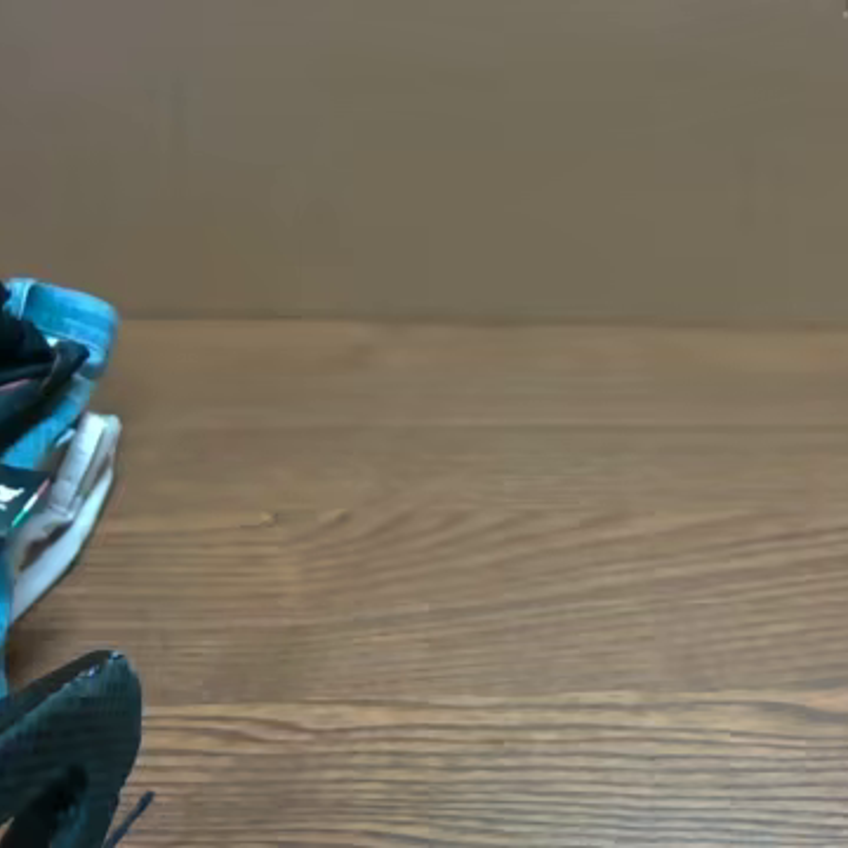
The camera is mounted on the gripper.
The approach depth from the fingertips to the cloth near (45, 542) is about 21 centimeters.
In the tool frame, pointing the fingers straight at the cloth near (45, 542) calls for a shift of 21 centimeters left and 13 centimeters down.
